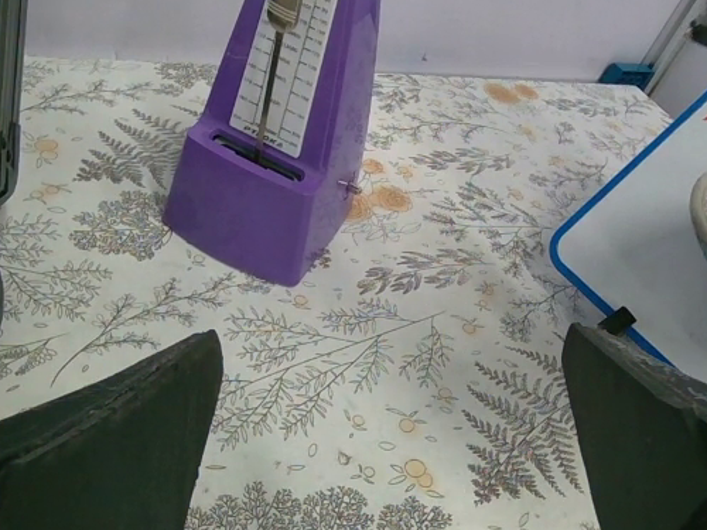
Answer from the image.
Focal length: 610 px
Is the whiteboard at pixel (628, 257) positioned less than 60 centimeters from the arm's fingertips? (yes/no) yes
